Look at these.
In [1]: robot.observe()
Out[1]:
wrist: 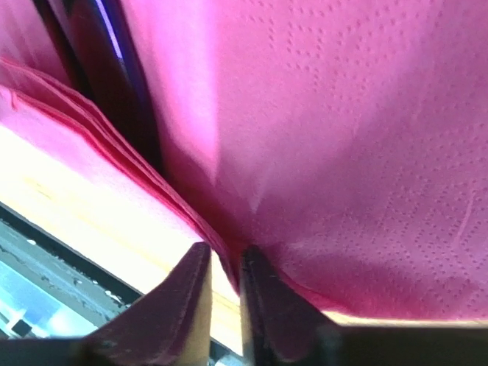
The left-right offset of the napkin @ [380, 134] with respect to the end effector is 30 mm to the right.
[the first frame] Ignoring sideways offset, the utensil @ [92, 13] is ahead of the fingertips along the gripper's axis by 20 mm.
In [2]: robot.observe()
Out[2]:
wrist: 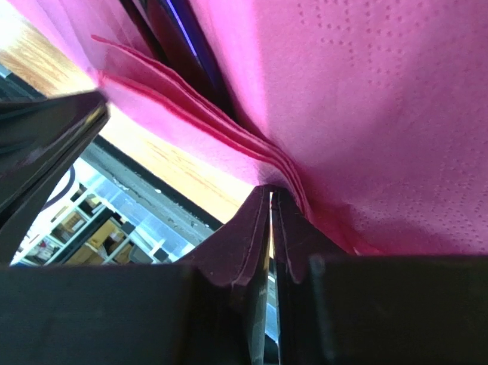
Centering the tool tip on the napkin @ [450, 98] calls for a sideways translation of 33 mm to the right.
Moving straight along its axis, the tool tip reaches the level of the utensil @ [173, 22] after 13 mm.
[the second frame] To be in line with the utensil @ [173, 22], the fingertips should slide 27 mm to the left.
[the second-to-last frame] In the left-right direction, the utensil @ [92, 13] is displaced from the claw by 30 mm to the left.
